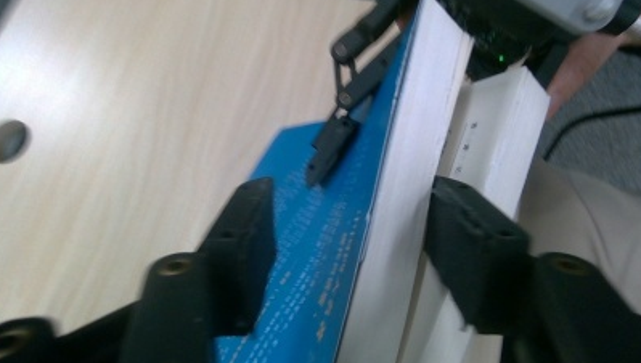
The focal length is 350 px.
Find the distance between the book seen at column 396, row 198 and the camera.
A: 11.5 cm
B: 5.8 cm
A
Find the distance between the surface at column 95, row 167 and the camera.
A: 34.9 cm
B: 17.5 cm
A
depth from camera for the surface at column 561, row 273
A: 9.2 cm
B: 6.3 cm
B
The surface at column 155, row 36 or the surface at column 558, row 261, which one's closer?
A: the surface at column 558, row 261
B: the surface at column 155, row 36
A
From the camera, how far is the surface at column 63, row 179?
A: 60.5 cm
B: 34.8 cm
B
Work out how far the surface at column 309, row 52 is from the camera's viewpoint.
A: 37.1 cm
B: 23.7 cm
A
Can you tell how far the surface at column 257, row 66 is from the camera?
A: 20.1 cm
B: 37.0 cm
B
